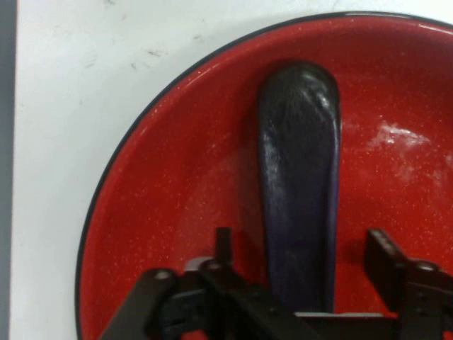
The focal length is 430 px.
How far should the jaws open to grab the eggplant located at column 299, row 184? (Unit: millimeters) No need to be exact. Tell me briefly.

Around 34 mm across.

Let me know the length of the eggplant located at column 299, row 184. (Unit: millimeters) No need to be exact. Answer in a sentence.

It's about 113 mm long.

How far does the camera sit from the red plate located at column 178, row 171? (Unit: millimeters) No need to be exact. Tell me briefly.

Maybe 227 mm.

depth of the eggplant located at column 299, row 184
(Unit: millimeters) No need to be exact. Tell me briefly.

192 mm or so.

